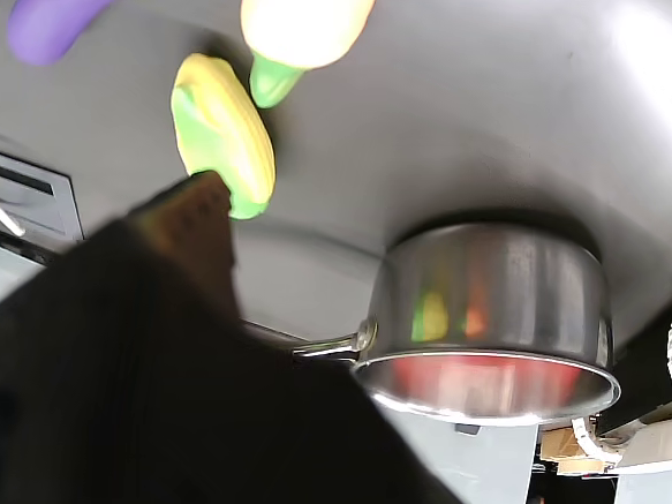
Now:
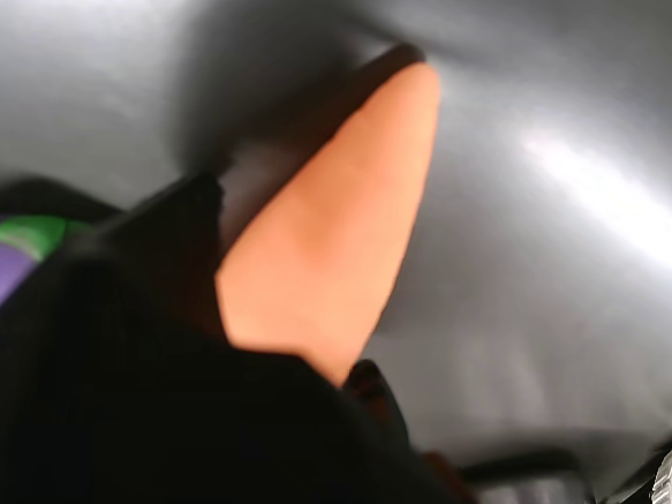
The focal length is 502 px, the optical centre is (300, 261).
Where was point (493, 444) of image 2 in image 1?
[512, 173]
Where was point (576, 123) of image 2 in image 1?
out of view
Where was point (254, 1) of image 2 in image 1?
out of view
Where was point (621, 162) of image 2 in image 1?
out of view
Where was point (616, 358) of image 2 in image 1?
[614, 109]
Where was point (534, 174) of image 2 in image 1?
out of view
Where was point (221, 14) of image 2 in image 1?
out of view
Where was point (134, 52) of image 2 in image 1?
out of view
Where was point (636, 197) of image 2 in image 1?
out of view
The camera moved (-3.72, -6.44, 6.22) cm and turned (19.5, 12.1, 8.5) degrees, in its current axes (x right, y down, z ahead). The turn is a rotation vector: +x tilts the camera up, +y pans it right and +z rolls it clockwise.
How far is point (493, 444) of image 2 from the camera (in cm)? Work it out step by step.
Match in image 1: (512, 173)
Lens distortion: too large to triangulate
Estimated depth ≈ 22.7 cm
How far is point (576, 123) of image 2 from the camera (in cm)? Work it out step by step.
Match in image 1: out of view, so can't triangulate
Estimated depth ≈ 10.4 cm
